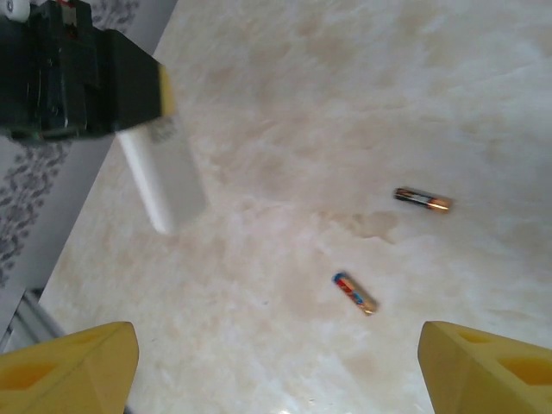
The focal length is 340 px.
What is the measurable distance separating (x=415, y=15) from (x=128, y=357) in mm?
386

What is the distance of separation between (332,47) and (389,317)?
29.9 centimetres

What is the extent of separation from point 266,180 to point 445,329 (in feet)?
1.00

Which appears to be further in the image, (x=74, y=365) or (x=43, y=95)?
(x=43, y=95)

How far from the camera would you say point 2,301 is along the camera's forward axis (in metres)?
0.59

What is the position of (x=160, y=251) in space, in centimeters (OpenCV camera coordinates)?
(-14.9, 5.3, 43.8)

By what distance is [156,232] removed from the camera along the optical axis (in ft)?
1.50

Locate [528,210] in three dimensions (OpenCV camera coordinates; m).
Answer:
(0.177, 0.000, 0.235)

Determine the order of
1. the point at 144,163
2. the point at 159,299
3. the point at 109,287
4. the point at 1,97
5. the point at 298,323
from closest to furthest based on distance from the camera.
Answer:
the point at 1,97 < the point at 144,163 < the point at 298,323 < the point at 159,299 < the point at 109,287

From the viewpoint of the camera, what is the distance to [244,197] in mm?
387

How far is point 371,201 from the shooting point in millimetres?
302

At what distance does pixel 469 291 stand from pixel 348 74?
0.24 metres

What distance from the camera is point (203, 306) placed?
0.37 m

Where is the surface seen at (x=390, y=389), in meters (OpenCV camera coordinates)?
(0.084, 0.131, 0.247)

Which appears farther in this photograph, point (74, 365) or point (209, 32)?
point (209, 32)

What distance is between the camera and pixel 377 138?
0.32 metres

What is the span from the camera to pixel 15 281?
595 mm

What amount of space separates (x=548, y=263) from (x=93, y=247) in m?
0.56

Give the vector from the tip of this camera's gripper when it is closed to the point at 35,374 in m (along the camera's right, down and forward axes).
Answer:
(-0.051, -0.001, -0.023)

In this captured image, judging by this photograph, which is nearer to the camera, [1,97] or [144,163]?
[1,97]

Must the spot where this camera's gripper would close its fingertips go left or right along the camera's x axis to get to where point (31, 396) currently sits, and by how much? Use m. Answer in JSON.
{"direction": "left", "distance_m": 0.042}

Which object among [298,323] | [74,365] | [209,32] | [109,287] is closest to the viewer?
[74,365]

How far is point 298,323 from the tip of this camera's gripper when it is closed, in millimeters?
221

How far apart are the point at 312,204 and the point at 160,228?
0.474ft

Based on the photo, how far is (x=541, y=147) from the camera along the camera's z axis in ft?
0.80

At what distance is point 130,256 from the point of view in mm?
470

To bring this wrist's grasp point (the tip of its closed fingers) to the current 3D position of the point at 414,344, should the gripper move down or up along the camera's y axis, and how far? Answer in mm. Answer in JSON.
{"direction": "down", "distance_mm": 63}
